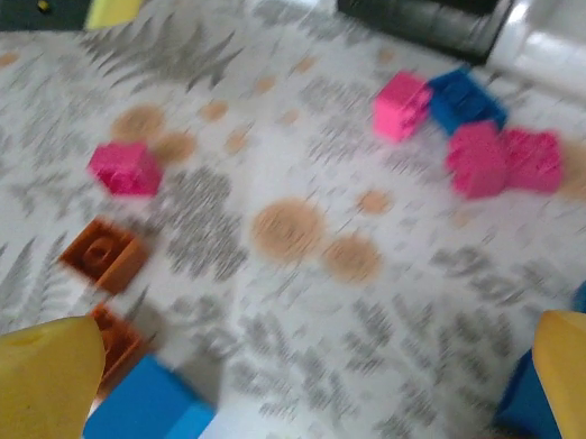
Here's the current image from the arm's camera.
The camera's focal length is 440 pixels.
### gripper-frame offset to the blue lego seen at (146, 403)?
left 6.9 cm, down 8.9 cm, forward 5.1 cm

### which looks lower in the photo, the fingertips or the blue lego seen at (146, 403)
the blue lego seen at (146, 403)

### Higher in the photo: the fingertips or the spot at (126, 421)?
the fingertips

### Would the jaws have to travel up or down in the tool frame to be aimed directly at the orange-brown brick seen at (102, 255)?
down

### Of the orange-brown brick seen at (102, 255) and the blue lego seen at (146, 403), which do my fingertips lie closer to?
blue lego

